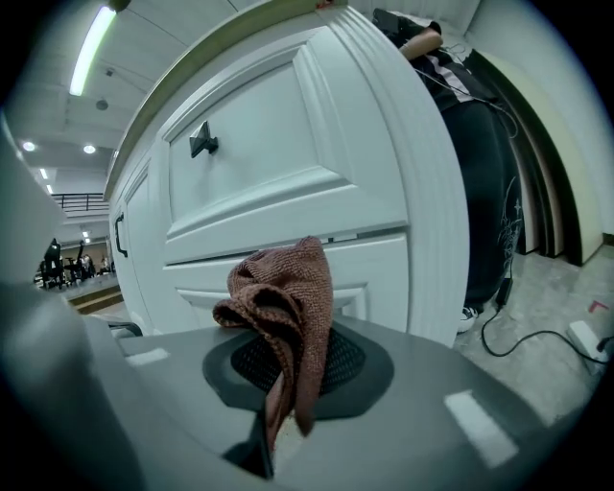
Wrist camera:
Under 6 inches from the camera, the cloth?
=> yep
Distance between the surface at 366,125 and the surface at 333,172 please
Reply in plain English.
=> Close to 1.7 inches.
